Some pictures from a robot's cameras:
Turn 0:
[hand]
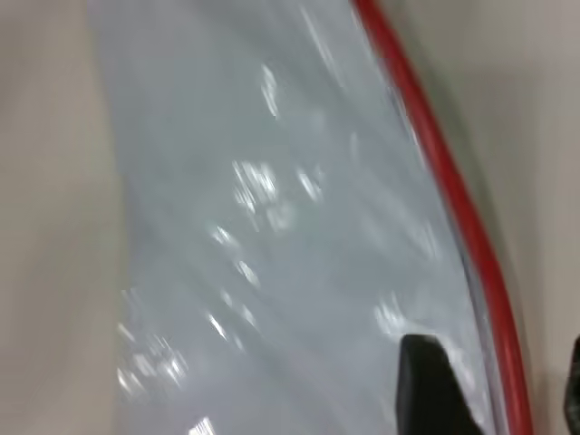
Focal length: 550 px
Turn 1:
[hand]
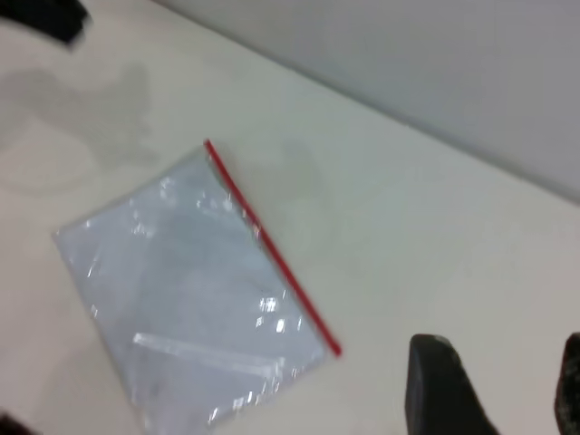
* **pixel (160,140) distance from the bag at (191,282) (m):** 0.208
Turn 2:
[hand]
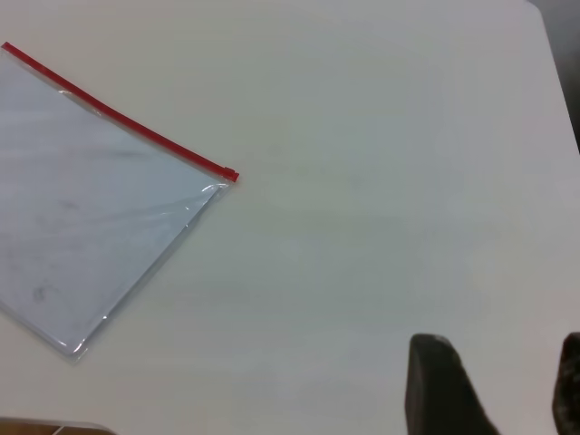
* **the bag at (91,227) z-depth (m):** 0.539
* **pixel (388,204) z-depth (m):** 0.556
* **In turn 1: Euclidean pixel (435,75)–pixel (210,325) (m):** 0.401
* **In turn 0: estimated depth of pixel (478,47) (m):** 0.247
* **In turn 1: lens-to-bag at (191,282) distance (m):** 0.674
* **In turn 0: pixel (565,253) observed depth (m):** 0.218
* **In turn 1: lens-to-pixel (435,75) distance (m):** 0.664
